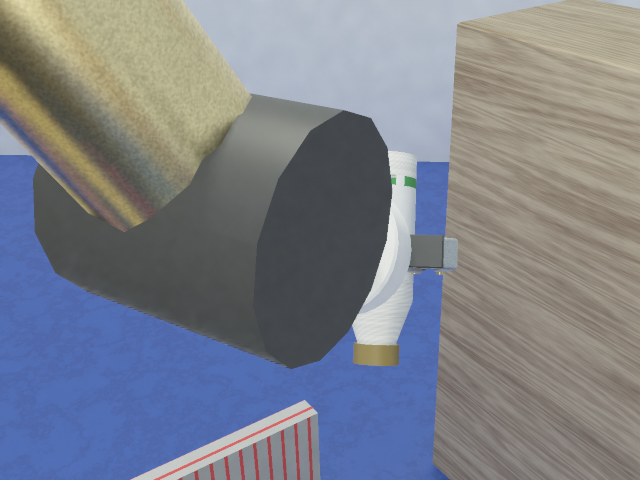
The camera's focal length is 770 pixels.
Question: Point 288,364 is how far from the camera?
Answer: The z-distance from the camera to point 288,364 is 214 millimetres.

Question: Point 13,103: less than 300 millimetres from camera? Return a boolean.
Answer: True

Question: Distance from camera: which is greater, point 111,146 or point 323,475?
Answer: Of point 111,146 and point 323,475, the camera is farther from point 323,475.

Question: camera to point 199,4 distance pls
Answer: The range from the camera to point 199,4 is 3321 millimetres.

Question: What is the depth value of point 183,192?
Answer: Measured from the camera, point 183,192 is 199 millimetres away.

